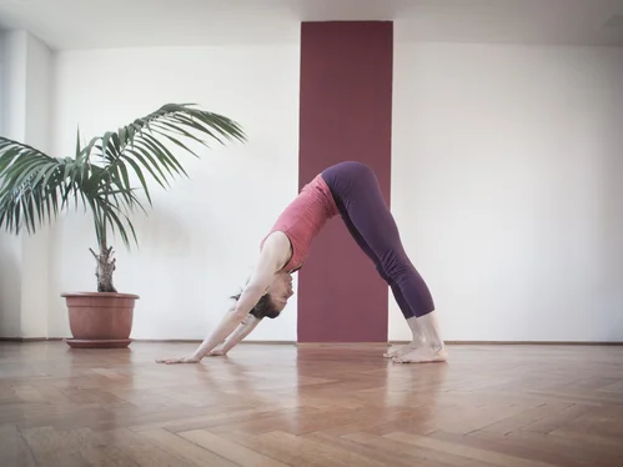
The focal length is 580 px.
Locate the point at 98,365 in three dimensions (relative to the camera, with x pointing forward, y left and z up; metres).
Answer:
(2.32, 0.84, -0.52)

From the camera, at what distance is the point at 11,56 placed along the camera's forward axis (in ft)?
15.8

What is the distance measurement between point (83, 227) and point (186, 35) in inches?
72.3

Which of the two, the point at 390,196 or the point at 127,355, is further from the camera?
the point at 390,196

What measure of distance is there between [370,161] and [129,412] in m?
3.50

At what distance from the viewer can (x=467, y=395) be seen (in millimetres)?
1432

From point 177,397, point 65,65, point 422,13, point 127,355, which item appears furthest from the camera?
point 65,65

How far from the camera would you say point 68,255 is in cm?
497

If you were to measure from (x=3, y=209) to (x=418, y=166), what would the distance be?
3128 mm

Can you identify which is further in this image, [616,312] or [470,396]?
[616,312]

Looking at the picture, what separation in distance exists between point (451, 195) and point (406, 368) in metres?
2.92

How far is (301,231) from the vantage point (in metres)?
2.45

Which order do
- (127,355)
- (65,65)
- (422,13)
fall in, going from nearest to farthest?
(127,355)
(422,13)
(65,65)

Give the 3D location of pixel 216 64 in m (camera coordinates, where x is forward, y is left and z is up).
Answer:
(5.03, 0.82, 1.46)

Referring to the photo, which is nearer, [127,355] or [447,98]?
[127,355]

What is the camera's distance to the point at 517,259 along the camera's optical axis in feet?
15.9

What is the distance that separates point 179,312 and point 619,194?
3.89 meters

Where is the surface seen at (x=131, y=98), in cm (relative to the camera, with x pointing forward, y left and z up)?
(506, 155, 117)

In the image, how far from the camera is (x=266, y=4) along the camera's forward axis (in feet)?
14.2

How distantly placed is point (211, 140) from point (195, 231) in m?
0.78

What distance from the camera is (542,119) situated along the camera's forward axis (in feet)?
16.3

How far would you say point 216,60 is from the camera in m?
5.04

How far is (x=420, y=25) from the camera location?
462cm
